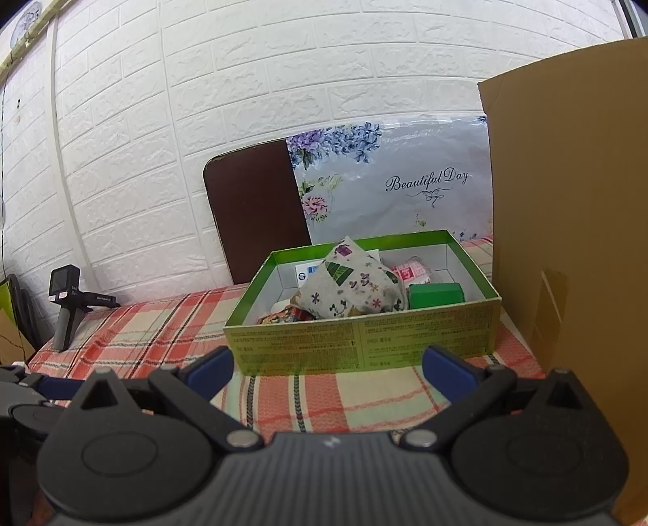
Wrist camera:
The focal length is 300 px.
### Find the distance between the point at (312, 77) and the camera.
44.3 cm

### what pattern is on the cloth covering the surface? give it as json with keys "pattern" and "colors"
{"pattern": "plaid", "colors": ["red", "cream", "black"]}

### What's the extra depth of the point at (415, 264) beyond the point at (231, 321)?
4.9 cm

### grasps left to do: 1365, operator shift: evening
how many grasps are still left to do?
1365 grasps

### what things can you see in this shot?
there's an open green box with a patterned pouch and other small items in it, a checked cloth, a big piece of cardboard, a dark brown board, a floral sheet with writing, a small black device on a stand and the gripper in front.

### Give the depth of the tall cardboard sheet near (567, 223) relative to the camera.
16.8 cm

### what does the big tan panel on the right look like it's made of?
it looks like it's made of cardboard.

